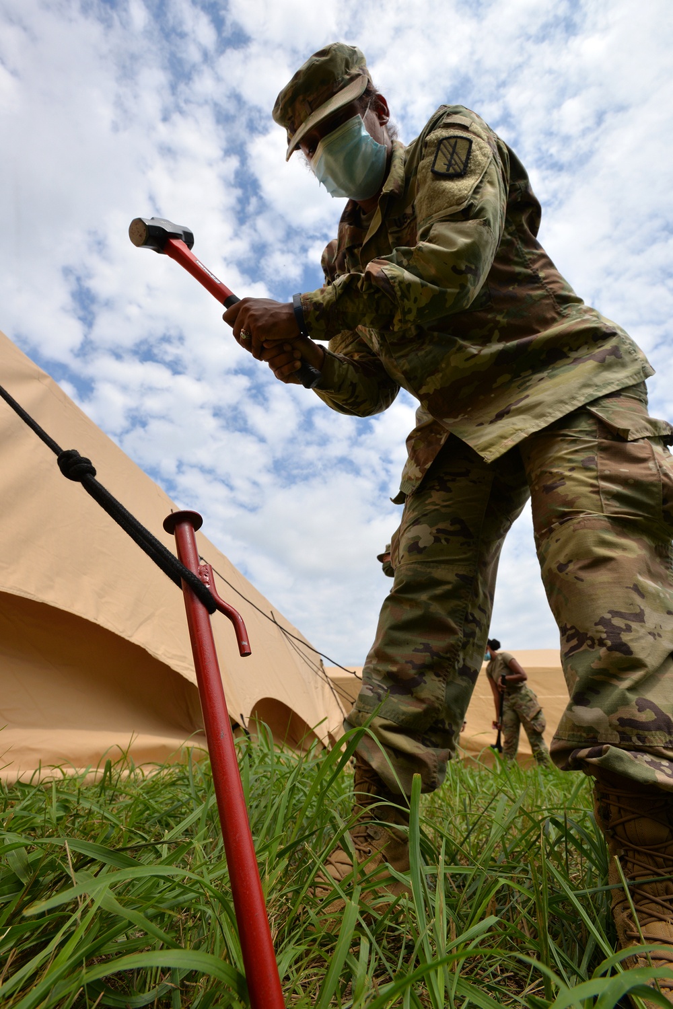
The distance from the camera to the camouflage patrol cap at (320, 90) is 134 centimeters.
The object referred to as the sledgehammer at (193, 266) is roughly 45 centimeters long.
A grasp on the hammer handle grip at (224, 294) requires a jaw opening of about 3 centimeters.
The span of the surgical face mask at (350, 161) from edge to edge is 14 centimeters.
